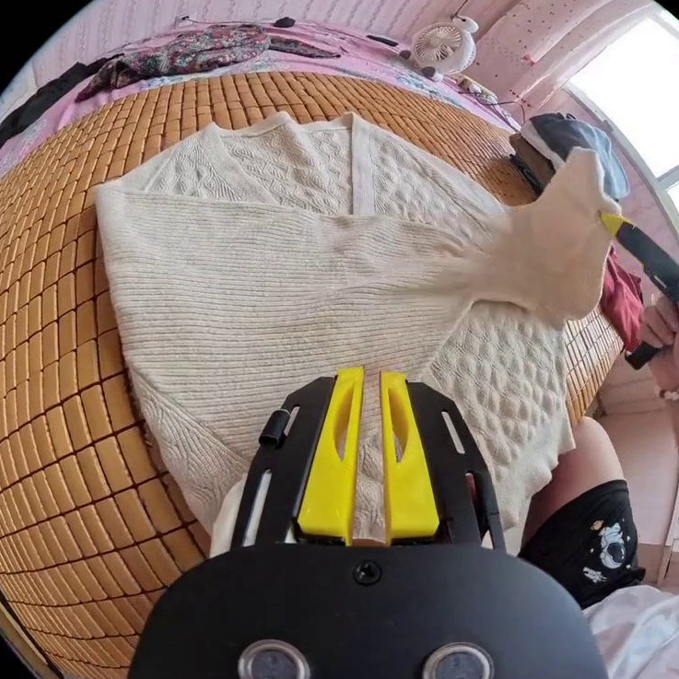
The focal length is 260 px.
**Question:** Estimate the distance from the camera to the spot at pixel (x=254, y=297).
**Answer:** 180 mm

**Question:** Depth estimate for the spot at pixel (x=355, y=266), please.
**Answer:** 213 mm

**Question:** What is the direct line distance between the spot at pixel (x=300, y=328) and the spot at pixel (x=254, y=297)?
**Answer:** 40 mm

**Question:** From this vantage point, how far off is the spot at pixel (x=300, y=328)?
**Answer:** 182 mm

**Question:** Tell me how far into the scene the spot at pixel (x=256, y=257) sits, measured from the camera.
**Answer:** 191 mm

